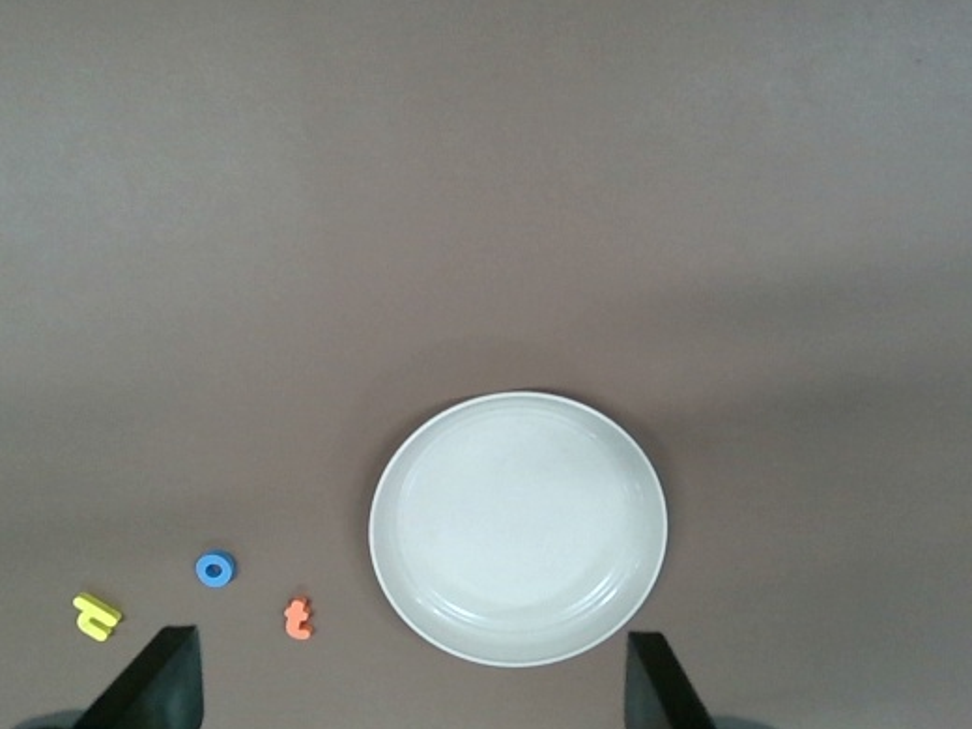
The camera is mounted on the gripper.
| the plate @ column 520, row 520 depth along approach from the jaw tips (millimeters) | 329 |
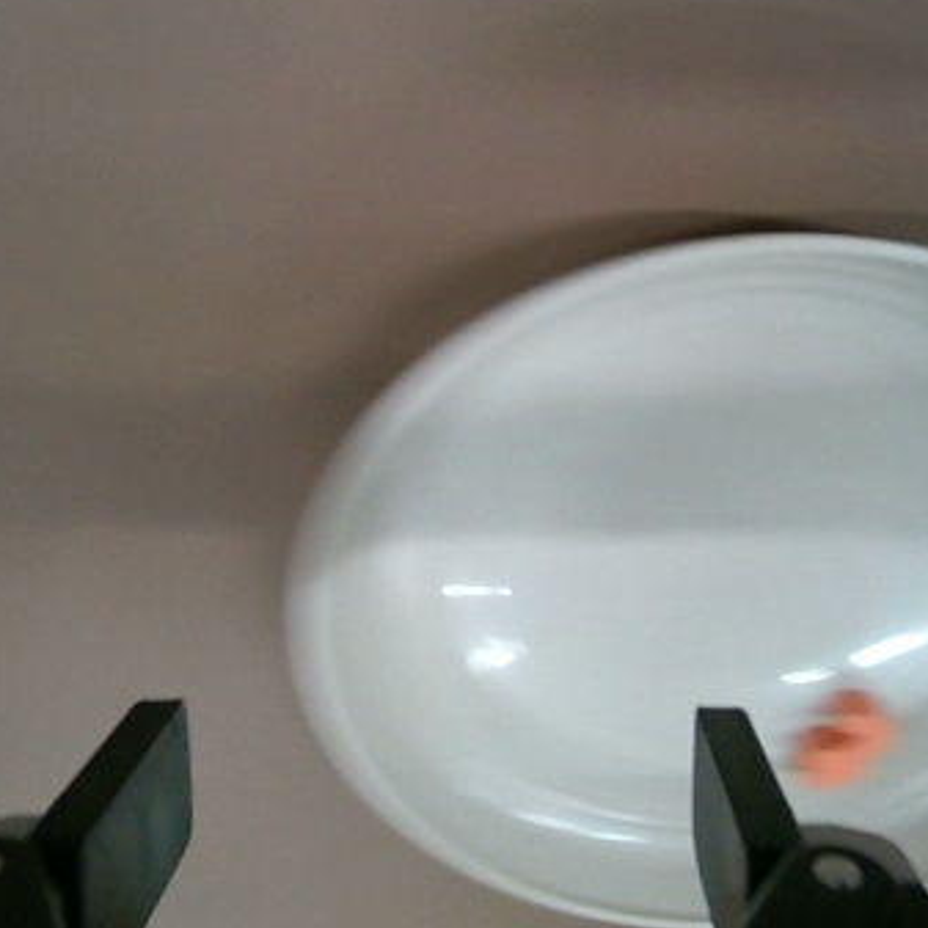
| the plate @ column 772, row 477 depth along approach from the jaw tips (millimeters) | 77 |
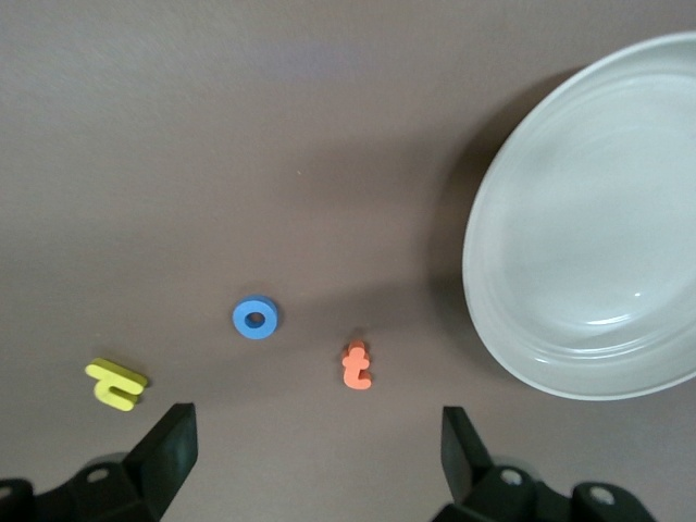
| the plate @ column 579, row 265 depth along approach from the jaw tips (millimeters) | 86 |
